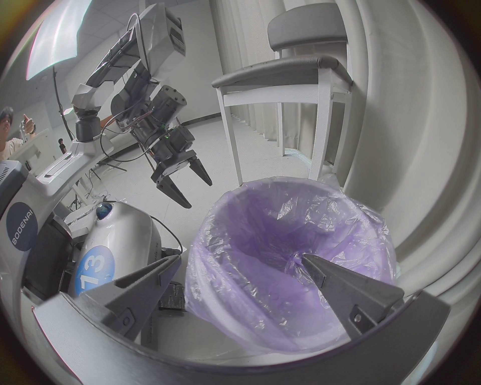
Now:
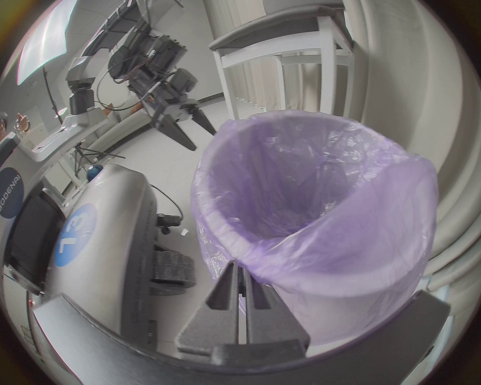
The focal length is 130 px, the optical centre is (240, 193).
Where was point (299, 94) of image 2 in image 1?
[297, 125]
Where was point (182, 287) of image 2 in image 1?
[181, 312]
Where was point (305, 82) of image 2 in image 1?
[303, 115]
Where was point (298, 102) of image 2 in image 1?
[296, 133]
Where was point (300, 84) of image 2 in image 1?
[298, 117]
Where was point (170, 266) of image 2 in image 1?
[173, 296]
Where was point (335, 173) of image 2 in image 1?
[314, 231]
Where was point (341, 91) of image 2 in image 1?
[336, 127]
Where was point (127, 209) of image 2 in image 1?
[140, 256]
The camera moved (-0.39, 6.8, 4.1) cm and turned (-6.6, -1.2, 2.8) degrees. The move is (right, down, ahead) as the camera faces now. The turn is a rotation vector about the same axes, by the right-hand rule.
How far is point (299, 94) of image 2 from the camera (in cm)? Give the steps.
Same point in image 1: (297, 125)
Lens distortion: too large to triangulate
Depth ≈ 59.2 cm
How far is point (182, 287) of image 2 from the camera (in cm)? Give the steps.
Same point in image 1: (181, 312)
Lens distortion: too large to triangulate
Depth ≈ 20.6 cm
